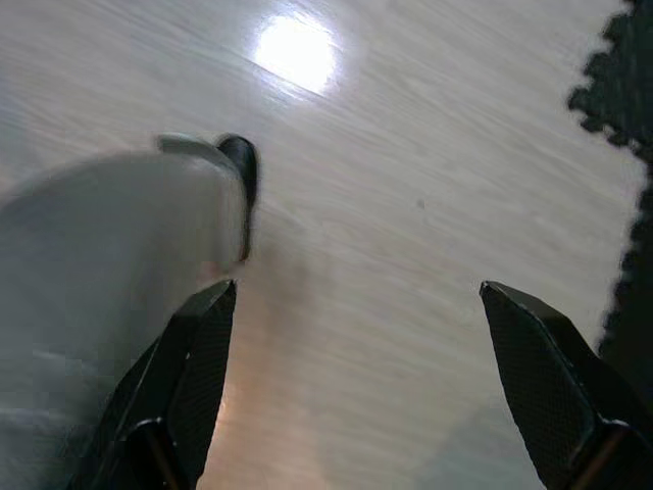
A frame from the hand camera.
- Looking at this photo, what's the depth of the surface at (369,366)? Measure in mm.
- 686 mm.
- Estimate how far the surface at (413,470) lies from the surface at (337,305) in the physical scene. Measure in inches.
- 15 in.
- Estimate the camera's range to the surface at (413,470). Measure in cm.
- 78 cm.
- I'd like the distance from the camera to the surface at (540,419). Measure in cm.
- 8 cm.
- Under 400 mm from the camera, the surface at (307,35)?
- No.
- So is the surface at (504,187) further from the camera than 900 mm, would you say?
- No.
